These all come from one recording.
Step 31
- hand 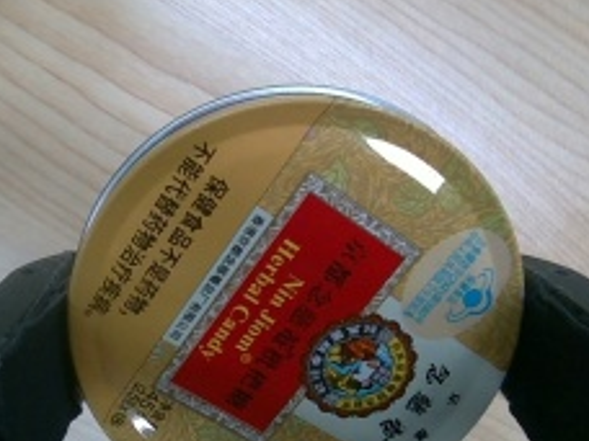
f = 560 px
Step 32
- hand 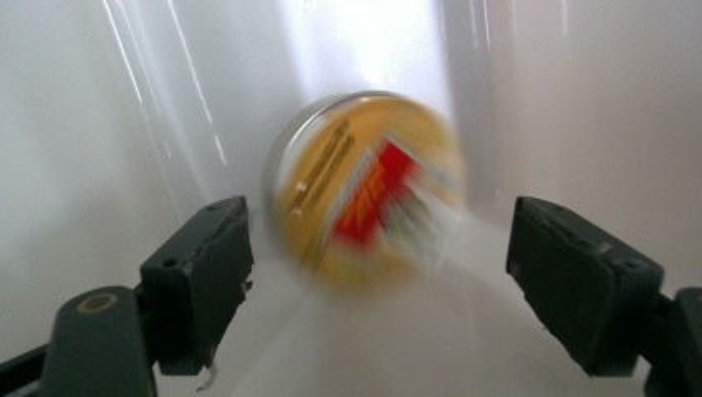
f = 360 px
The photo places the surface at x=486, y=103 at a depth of 16.6 cm.
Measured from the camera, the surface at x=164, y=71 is 14.3 cm away.
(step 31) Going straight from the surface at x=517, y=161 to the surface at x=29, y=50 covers 17.0 cm.
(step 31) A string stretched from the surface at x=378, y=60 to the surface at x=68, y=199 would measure 11.5 cm.
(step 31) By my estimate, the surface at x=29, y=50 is 17.9 cm from the camera.
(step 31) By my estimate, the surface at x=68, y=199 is 18.6 cm from the camera.
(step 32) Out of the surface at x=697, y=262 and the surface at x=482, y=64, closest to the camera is the surface at x=482, y=64.
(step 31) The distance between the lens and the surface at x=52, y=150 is 18.3 cm.
